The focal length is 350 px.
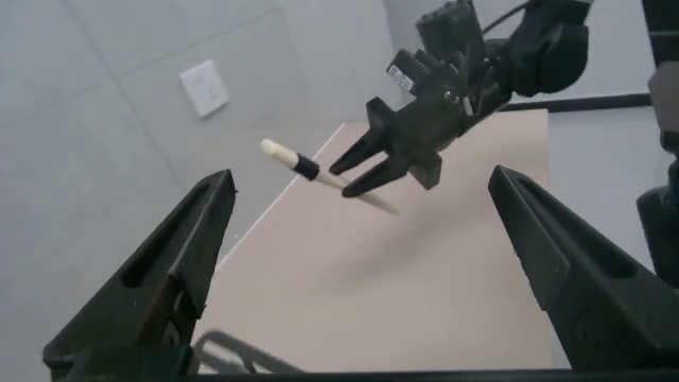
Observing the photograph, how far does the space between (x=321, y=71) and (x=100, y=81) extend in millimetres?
649

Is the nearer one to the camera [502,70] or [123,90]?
[502,70]

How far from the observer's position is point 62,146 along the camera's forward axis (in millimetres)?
487

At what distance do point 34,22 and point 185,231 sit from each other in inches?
22.25

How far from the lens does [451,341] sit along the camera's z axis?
455mm

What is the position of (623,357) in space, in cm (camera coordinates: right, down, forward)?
(5.9, 3.3, 7.0)

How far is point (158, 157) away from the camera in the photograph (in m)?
0.61

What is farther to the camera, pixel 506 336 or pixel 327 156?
pixel 327 156

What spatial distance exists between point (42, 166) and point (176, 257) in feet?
1.74

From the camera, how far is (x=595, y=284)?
3.02 inches

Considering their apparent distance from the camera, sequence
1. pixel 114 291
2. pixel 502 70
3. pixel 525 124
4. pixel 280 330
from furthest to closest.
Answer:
pixel 525 124
pixel 280 330
pixel 502 70
pixel 114 291

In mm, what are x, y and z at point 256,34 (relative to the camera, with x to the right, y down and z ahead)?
(-189, -377, 800)

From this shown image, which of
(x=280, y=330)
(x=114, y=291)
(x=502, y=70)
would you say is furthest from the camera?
(x=280, y=330)

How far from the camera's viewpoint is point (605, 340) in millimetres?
75

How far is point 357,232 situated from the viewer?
2.288 feet

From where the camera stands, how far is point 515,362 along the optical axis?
1.350 ft

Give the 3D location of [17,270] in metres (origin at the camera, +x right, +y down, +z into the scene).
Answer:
(-0.422, 0.097, 0.450)

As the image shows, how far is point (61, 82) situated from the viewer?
0.48 metres

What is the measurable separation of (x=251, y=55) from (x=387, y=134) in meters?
0.54

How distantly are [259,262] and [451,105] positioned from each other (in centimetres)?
48.7

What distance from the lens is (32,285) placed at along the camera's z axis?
46.3 cm

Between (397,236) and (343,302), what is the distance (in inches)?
6.78

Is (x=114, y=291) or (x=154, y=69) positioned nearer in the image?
(x=114, y=291)
